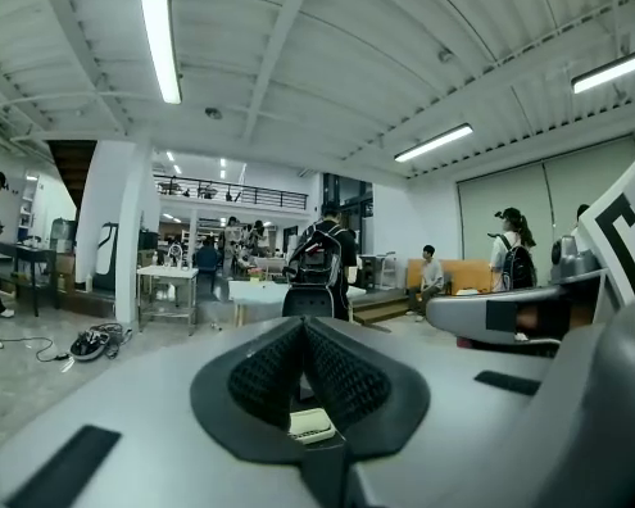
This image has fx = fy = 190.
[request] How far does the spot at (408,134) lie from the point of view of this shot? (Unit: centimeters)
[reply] About 256.4 cm.
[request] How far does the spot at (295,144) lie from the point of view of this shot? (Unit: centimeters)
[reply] About 301.9 cm.
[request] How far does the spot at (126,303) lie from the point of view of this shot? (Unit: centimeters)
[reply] About 205.2 cm.
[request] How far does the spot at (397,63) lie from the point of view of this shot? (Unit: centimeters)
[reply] About 131.7 cm.
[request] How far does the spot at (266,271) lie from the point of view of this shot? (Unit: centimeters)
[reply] About 373.6 cm.
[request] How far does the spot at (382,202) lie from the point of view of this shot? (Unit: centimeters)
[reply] About 522.4 cm.
